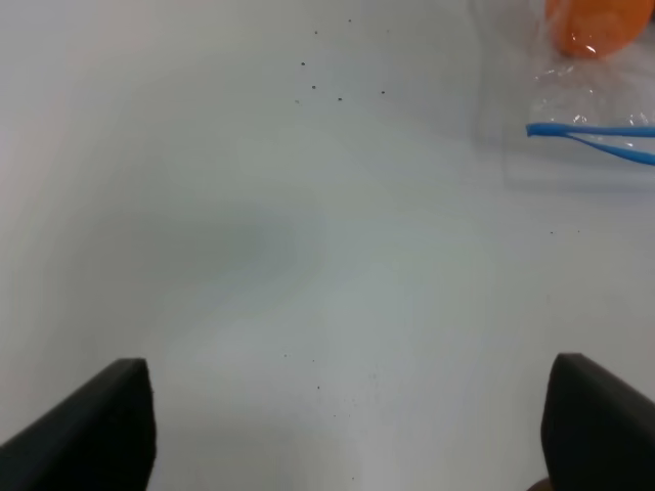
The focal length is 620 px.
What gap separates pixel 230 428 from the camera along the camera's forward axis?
0.26 m

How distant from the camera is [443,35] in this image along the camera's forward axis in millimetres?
293

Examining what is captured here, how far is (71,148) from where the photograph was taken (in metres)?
0.28

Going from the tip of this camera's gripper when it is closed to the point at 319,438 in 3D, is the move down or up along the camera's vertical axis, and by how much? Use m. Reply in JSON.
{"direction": "down", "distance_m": 0.049}

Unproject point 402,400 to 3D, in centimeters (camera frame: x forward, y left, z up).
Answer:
(26.5, -3.0, -6.4)

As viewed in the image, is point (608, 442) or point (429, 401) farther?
point (429, 401)

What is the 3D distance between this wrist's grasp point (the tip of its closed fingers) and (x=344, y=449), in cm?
14.6

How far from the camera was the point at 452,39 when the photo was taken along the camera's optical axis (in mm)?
293

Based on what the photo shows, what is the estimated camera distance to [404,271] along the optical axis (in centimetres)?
27.5

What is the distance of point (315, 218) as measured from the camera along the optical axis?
0.28 metres

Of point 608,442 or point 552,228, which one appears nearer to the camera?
point 608,442

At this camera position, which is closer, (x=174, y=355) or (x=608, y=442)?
(x=608, y=442)

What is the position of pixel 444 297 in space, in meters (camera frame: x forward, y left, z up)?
(0.273, -0.049, -0.021)

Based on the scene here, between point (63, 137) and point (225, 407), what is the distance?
143 mm

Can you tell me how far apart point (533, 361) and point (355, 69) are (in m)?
0.15

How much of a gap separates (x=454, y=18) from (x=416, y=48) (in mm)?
23

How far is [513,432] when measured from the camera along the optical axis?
26.2cm

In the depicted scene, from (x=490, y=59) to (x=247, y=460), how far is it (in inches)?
8.25

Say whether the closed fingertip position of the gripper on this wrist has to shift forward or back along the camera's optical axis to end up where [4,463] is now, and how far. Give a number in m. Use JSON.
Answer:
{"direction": "back", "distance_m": 0.040}

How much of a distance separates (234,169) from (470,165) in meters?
0.11

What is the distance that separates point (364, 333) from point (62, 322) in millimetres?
130

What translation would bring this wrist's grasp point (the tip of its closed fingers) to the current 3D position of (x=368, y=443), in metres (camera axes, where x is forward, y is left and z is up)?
(0.137, -0.012, -0.051)

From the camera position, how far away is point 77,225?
278 millimetres

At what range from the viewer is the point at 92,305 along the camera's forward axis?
0.27 meters

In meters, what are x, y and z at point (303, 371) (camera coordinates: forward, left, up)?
(0.268, 0.013, -0.053)
